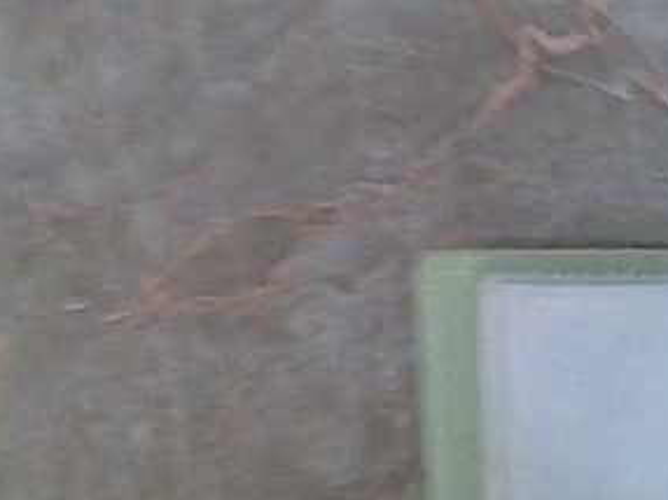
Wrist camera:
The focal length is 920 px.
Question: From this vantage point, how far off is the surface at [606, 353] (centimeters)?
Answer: 14.8 cm

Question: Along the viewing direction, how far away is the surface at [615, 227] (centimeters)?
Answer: 14.5 cm

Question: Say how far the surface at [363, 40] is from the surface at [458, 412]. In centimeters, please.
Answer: 7.3 cm

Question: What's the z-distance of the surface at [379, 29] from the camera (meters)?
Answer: 0.175 m

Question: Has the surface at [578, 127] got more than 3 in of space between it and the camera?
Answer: yes

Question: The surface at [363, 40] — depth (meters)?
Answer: 0.178 m

